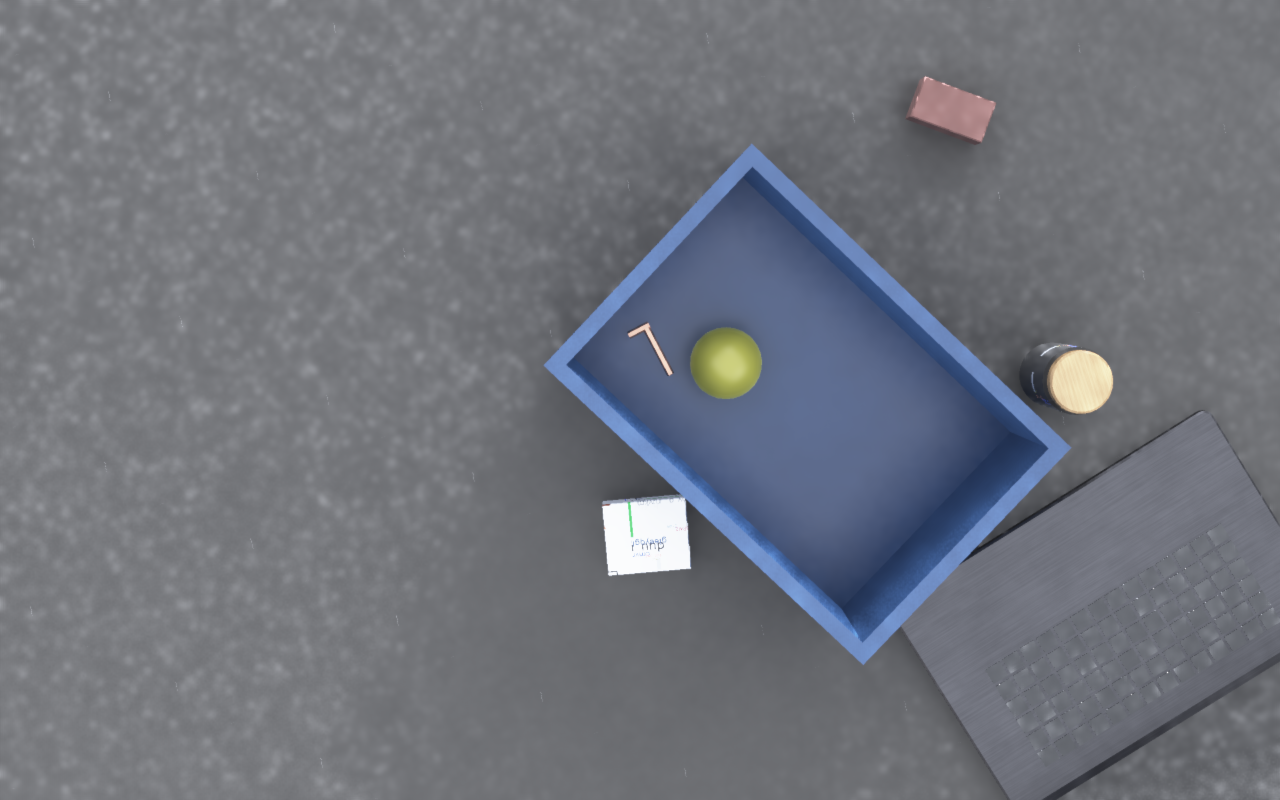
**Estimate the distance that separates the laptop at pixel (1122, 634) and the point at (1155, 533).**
about 0.10 m

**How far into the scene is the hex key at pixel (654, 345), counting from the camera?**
about 1.80 m

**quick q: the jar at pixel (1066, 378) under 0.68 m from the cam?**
no

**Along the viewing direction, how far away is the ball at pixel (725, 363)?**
about 1.74 m

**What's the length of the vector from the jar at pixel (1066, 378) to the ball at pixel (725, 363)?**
about 0.30 m

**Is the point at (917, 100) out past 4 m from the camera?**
no

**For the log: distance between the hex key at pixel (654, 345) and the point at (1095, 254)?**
about 0.43 m

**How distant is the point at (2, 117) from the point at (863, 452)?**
about 0.87 m

